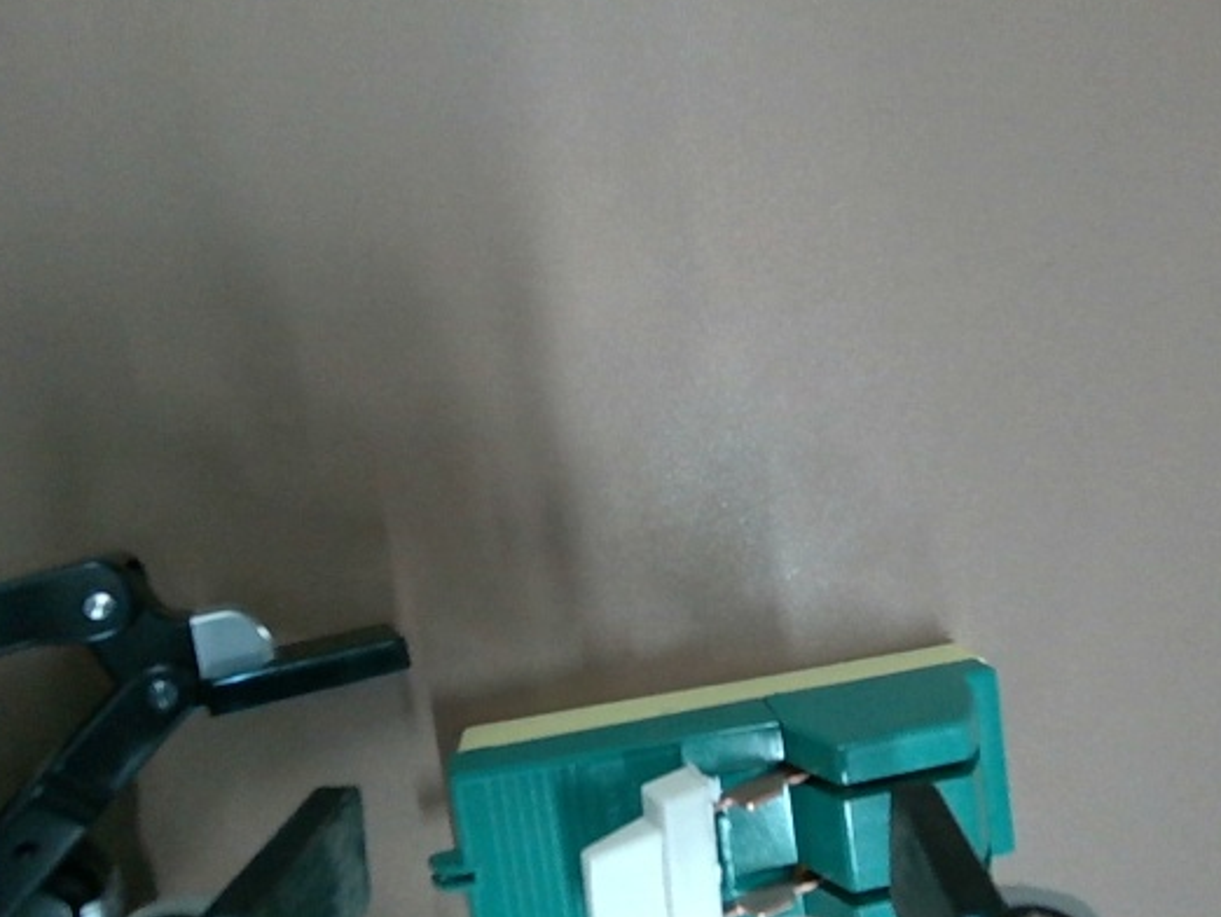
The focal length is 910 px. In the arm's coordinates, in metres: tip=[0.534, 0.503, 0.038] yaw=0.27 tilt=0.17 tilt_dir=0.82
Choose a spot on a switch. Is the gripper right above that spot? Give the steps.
Switch: pixel (548, 852)
Going straight down, the gripper lands at: (625, 812)
Error right in the picture ≈ -0.015 m
Error up in the picture ≈ -0.012 m
Picture right, in the arm's axes = (cos(yaw), sin(yaw)) = (cos(0.27), sin(0.27)) = (0.964, 0.267)
Picture up, in the arm's axes = (-sin(yaw), cos(yaw)) = (-0.267, 0.964)
Move = error right × picture right + error up × picture up = -0.015 × (0.964, 0.267) + (-0.012) × (-0.267, 0.964) = (-0.011, -0.016) m
Goal = tip + move = (0.534, 0.503) + (-0.011, -0.016) = (0.523, 0.487) m
Length of the move = √((-0.011)² + (-0.016)²) = 0.019 m
Lined up (within 0.02 m)? 0.019 < 0.02, so yes
